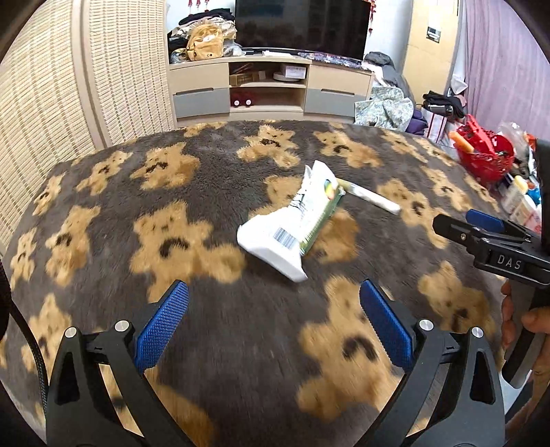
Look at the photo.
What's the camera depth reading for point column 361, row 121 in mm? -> 1325
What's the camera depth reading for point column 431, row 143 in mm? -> 438
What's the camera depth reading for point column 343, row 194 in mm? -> 233
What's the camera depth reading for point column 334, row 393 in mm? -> 112
